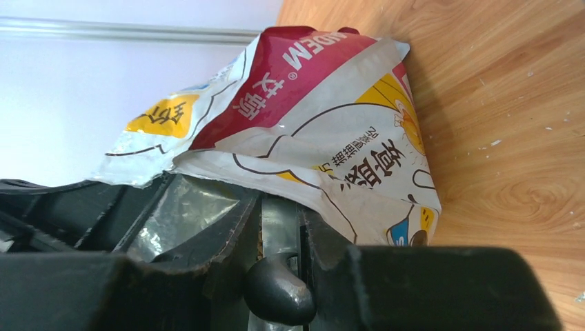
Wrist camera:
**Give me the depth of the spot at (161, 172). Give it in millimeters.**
192 mm.

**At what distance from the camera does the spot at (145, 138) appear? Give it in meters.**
0.211 m.

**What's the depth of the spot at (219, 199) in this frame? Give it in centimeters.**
17.0 cm.

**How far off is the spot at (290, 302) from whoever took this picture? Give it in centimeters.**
8.0 cm.

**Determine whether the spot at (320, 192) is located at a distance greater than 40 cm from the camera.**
Nope.

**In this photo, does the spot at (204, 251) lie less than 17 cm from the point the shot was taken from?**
Yep.

